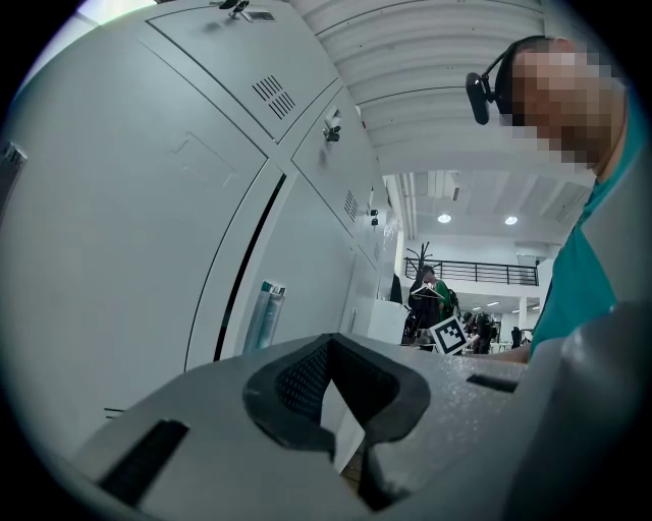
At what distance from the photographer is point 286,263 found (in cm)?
21.7

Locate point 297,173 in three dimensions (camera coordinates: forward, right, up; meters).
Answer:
(0.221, -0.047, 0.135)

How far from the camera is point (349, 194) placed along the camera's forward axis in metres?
0.379

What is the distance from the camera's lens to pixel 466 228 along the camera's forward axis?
179.19 inches

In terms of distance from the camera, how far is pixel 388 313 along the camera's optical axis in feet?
1.914

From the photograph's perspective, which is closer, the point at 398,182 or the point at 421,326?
the point at 421,326

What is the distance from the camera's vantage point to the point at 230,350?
0.146 metres

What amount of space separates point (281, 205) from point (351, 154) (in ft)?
1.032

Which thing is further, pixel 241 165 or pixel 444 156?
pixel 444 156

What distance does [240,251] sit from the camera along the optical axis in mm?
158

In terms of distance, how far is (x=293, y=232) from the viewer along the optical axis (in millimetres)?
225

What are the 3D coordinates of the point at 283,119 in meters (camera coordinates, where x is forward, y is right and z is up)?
(0.181, -0.067, 0.213)

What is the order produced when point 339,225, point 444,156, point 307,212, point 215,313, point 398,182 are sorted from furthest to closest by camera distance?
point 398,182
point 444,156
point 339,225
point 307,212
point 215,313

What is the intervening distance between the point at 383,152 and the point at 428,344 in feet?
6.454

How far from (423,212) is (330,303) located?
597.7 centimetres

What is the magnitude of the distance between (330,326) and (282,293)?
0.575 ft

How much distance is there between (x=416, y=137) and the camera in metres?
1.218

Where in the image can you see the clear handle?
[263,315]
